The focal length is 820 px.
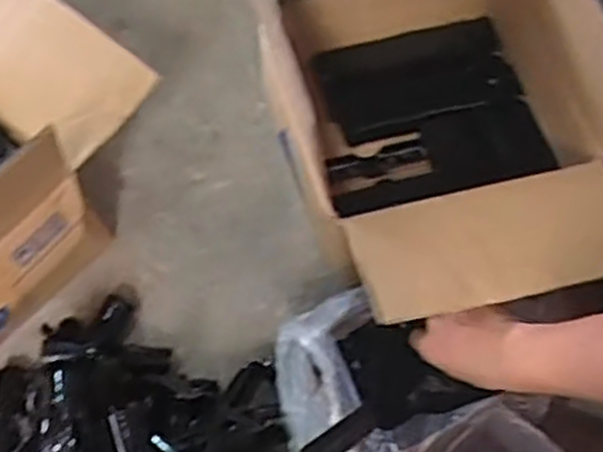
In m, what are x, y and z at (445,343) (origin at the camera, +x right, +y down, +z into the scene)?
(0.133, 0.109, 0.745)

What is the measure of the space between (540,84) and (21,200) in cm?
53.6

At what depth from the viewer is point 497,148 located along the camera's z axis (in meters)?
0.961

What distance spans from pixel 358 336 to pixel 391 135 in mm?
277

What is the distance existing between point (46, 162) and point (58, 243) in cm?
13.8

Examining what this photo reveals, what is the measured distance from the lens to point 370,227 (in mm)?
768

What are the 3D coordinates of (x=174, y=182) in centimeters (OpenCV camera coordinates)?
(-15.0, -5.0, 99.4)

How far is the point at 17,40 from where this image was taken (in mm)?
895

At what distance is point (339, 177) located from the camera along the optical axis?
95.6 centimetres

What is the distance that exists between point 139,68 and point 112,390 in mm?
320

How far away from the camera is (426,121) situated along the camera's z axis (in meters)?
0.973

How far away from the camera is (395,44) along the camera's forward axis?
1.034m

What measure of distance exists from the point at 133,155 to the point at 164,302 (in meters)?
0.201

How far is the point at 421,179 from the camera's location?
3.066ft

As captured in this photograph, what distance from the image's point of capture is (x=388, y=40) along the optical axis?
41.04 inches

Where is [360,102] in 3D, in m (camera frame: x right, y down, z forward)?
(0.073, -0.148, 1.015)

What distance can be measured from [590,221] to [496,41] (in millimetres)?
324

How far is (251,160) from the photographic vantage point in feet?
3.309
